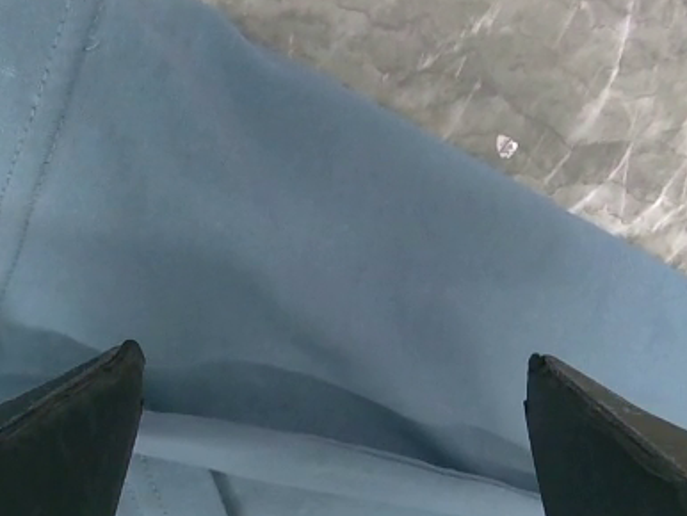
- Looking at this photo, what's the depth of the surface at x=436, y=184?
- I'd say 20.4 centimeters.
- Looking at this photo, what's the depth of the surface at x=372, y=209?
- I'd say 19.9 centimeters.
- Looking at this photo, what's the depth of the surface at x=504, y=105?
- I'd say 20.7 centimeters.
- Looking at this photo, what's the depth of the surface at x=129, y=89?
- I'd say 16.3 centimeters.
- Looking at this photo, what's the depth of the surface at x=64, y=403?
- I'd say 11.3 centimeters.
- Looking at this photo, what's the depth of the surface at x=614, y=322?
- I'd say 23.6 centimeters.
